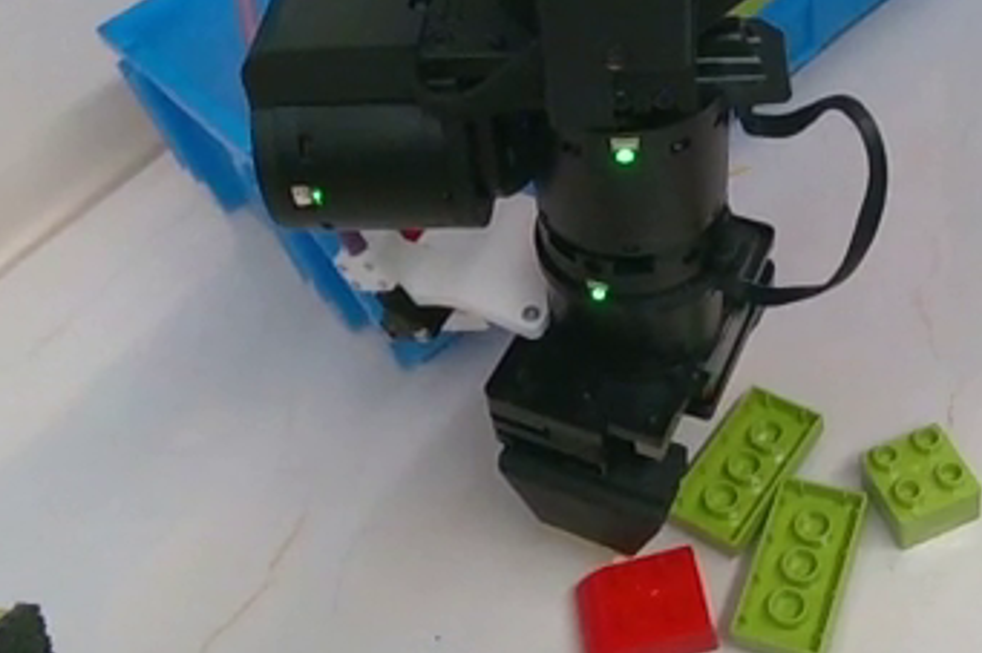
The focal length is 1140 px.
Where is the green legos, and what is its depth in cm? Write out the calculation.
Position in the image: (802, 571)
Endpoints: (750, 556), (841, 583)
Size in the image = √((841 − 750)² + (583 − 556)²) = 95 px
Actual size ≈ 3.2 cm
Distance = focal length × actual size / size in the image = 1140 × 3.2 / 95 = 38.4 cm
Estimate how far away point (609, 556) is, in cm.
42.2
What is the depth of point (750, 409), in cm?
44.4
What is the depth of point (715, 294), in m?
0.351
